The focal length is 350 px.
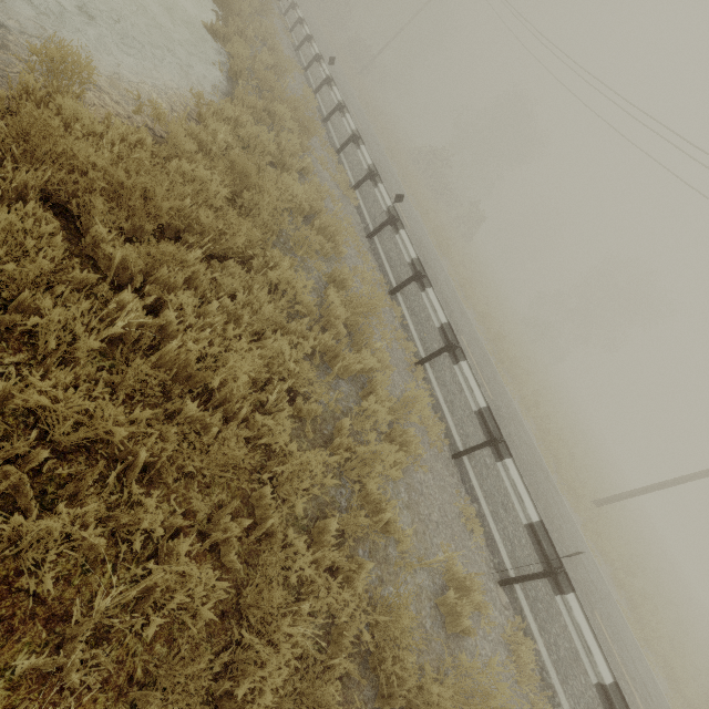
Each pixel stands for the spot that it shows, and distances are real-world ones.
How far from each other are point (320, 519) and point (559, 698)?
15.5ft

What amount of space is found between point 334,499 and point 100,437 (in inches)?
91.2

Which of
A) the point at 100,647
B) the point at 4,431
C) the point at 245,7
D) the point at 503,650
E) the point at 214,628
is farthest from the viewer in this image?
the point at 245,7

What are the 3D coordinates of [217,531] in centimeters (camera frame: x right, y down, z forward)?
(-106, 137, 274)

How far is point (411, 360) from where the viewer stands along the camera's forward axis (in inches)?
295

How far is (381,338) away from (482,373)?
5.37m

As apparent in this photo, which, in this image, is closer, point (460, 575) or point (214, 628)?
point (214, 628)

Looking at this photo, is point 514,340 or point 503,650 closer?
point 503,650

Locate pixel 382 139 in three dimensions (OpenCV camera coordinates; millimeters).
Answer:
(1992, -15195, 25000)

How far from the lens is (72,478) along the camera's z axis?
228 centimetres

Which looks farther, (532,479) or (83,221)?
(532,479)

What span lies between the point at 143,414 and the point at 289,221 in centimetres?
498

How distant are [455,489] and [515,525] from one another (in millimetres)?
1813

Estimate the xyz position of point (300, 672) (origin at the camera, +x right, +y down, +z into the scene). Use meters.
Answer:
(-0.38, 2.27, 2.53)

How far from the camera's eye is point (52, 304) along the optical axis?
2.47 meters

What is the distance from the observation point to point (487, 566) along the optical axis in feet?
18.3

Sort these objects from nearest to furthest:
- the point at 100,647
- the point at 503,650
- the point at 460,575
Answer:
the point at 100,647
the point at 460,575
the point at 503,650

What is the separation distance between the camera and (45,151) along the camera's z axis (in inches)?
113

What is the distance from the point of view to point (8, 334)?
7.87ft

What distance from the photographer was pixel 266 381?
4074mm

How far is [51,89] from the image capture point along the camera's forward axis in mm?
3381
